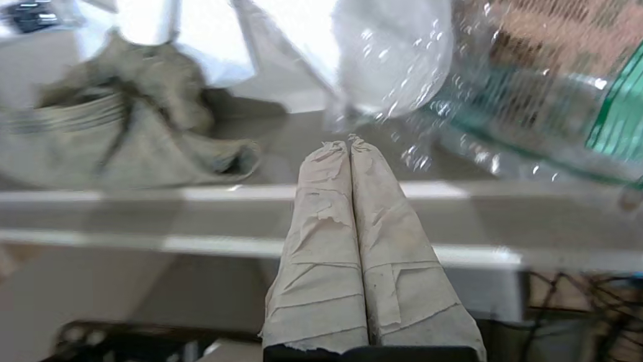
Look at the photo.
The z-distance from the camera to the spot at <162, 46> is 455 millimetres.
The nearer to the camera, of the spot at <58, 40> and the spot at <159, 54>, is the spot at <159, 54>.
The offset in depth of the spot at <210, 196> relative to the spot at <616, 79> is 137 millimetres.
The estimated depth of the spot at <539, 144> from the camera is 309 millimetres.
The spot at <85, 353> appears at a camera distance of 536 millimetres.
